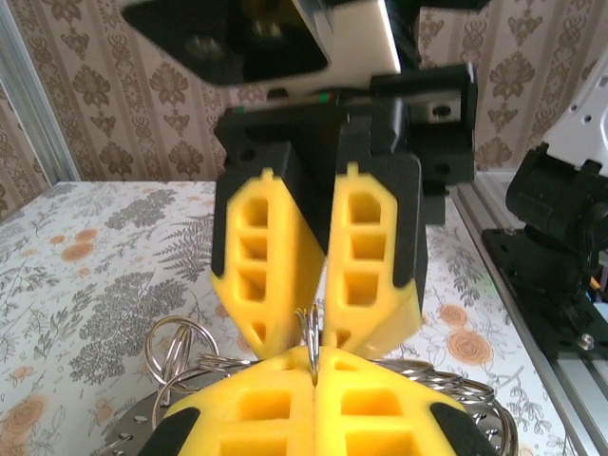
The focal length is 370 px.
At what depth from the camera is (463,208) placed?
0.558 m

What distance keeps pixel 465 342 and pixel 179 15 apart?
0.359 meters

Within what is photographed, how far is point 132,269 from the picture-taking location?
0.467 meters

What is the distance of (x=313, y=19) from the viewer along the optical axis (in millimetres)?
88

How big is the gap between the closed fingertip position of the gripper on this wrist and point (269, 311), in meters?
0.026

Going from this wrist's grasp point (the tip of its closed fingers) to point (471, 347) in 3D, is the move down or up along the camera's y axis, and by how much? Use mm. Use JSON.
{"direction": "down", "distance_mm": 78}

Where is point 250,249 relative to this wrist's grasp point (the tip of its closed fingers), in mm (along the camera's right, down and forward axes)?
(-21, -27, 31)

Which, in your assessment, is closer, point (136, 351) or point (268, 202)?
point (268, 202)

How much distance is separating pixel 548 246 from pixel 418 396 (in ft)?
1.224

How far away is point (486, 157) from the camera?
65.4cm

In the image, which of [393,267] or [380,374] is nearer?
[380,374]

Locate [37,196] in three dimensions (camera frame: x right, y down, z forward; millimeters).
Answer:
(-494, -59, 671)

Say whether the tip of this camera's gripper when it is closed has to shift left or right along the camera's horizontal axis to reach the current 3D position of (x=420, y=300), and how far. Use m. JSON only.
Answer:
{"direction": "right", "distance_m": 0.033}

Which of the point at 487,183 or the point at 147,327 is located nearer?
the point at 147,327

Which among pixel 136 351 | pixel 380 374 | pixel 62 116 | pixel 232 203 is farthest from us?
pixel 62 116

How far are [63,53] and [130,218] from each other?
319mm

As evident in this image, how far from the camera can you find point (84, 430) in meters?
0.295

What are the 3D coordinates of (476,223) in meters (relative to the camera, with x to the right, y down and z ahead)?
(0.239, -0.007, 0.522)

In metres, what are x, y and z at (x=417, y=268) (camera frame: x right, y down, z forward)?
(0.031, 0.011, 0.105)

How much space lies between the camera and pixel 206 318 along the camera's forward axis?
39.1 centimetres

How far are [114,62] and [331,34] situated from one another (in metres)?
0.659

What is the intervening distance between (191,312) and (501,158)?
0.576 meters

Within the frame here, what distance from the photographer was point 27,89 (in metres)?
0.640

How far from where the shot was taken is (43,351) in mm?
363

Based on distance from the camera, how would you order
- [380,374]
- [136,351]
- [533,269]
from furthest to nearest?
1. [533,269]
2. [136,351]
3. [380,374]

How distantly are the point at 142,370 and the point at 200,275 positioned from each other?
137 millimetres

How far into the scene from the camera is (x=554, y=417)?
0.947 feet
